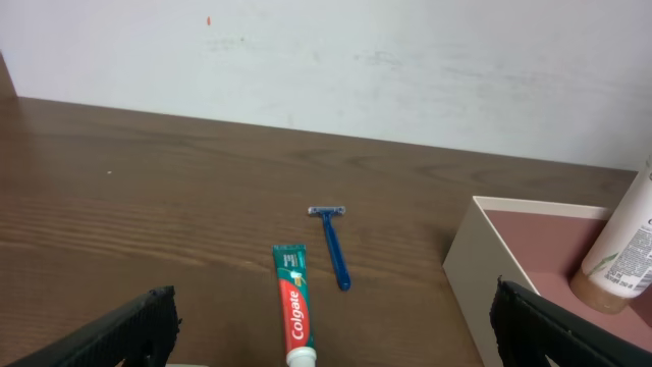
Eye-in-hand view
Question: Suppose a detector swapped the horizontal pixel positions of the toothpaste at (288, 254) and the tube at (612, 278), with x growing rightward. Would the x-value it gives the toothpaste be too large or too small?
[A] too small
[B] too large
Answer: [B] too large

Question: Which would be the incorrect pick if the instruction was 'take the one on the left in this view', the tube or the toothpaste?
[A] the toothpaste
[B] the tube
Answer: [B] the tube

